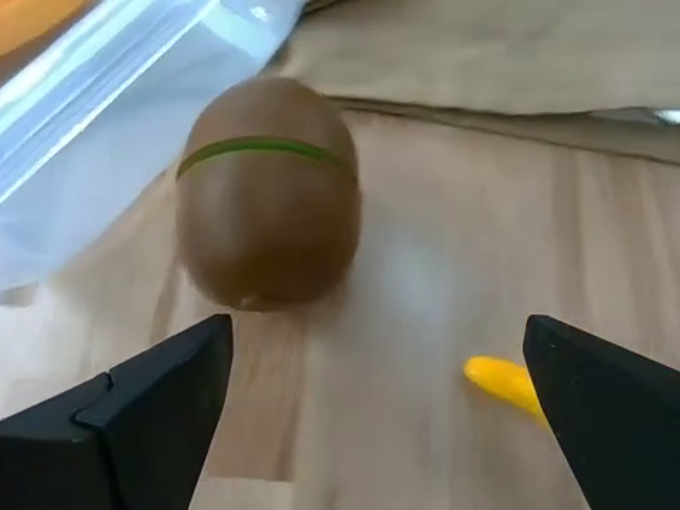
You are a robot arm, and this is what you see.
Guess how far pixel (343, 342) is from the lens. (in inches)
6 inches

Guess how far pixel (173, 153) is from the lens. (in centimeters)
16 centimeters

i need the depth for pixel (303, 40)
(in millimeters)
174 millimeters

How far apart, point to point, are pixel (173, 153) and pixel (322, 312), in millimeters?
77 millimeters

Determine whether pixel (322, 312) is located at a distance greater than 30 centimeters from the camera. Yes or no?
no

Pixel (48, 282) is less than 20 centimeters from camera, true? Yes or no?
yes

